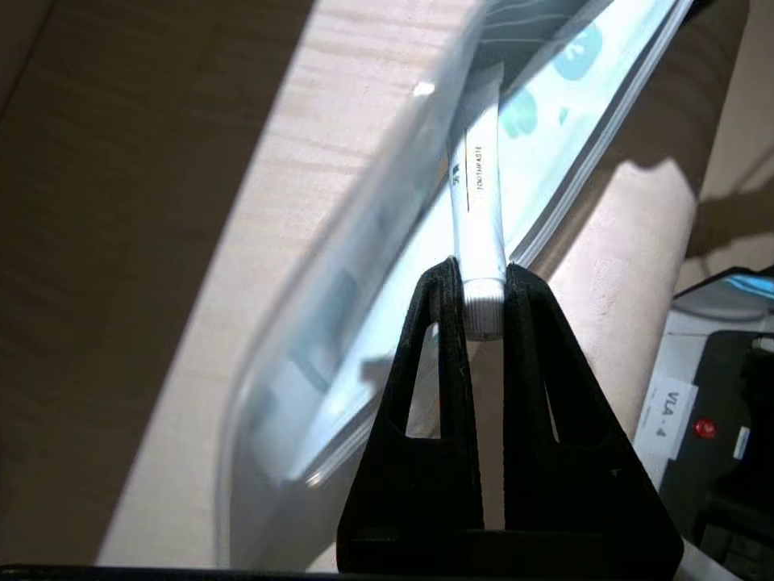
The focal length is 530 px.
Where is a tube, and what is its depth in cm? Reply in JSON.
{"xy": [476, 123], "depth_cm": 12.8}
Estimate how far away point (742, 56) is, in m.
1.010
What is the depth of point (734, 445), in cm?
69.0
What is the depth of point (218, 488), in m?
0.239
